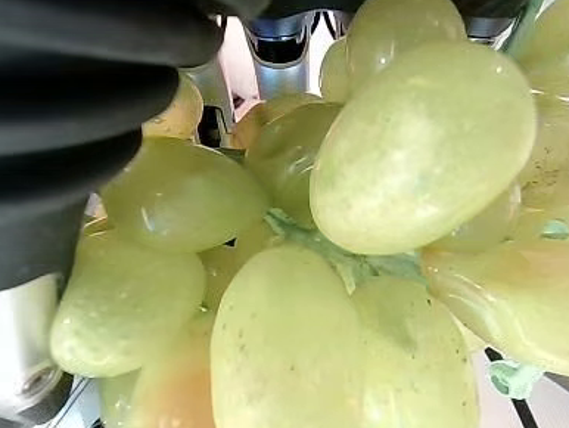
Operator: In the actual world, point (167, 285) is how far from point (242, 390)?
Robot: roughly 2.6 cm
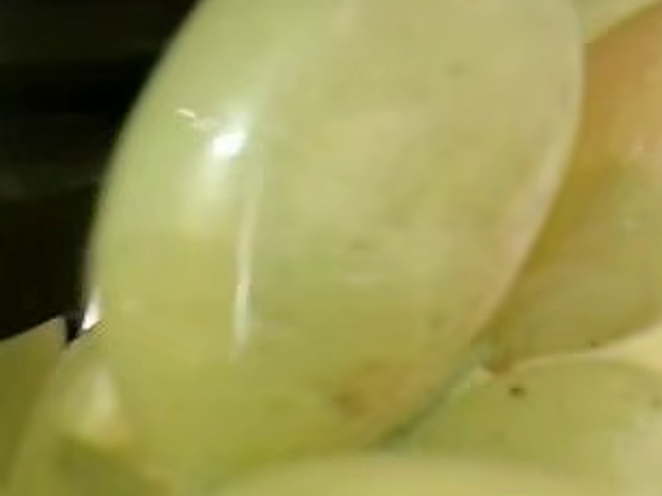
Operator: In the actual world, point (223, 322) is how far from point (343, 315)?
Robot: roughly 1.2 cm
